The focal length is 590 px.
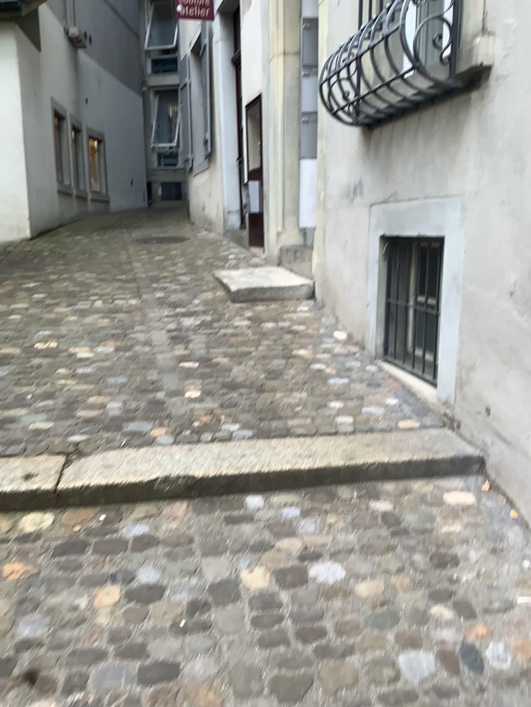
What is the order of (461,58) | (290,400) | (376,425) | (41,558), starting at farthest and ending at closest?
(290,400) > (376,425) > (461,58) > (41,558)

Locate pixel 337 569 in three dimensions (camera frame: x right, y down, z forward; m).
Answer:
(0.24, 0.73, 1.92)

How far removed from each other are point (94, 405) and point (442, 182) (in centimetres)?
192

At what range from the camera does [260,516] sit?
214cm

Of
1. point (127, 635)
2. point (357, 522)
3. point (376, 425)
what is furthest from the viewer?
point (376, 425)

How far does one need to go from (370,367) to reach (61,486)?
1.84 metres

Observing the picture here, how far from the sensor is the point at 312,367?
3299mm

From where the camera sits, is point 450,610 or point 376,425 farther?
point 376,425

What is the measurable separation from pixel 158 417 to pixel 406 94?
1831 mm

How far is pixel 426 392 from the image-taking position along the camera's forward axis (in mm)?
2990

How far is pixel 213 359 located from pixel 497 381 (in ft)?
5.19

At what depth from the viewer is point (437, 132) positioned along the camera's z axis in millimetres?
2719

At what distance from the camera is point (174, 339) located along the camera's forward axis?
362cm

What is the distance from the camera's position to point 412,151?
2.99 meters

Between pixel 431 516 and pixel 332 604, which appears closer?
pixel 332 604

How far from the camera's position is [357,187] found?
148 inches

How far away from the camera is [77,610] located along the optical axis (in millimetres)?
1729

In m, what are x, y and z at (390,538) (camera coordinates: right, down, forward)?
(0.44, 0.67, 2.06)

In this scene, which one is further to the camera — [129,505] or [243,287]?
[243,287]

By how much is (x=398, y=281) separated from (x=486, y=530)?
1.70 m

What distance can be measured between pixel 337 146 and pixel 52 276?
261 cm

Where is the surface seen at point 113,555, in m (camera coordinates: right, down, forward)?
(-0.50, 0.69, 1.94)

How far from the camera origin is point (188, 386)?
9.82 ft
